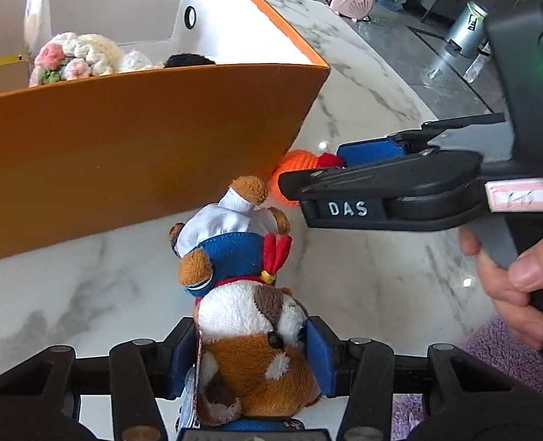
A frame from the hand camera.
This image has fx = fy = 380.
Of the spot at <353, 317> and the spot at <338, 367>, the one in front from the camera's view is the spot at <338, 367>.
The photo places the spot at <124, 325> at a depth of 8 inches.
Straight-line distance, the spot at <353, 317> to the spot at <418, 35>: 94 inches.
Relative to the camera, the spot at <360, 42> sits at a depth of 21 inches.
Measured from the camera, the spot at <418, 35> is 82 inches away.
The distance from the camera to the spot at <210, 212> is 7 inches.
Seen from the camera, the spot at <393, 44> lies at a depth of 69 inches.
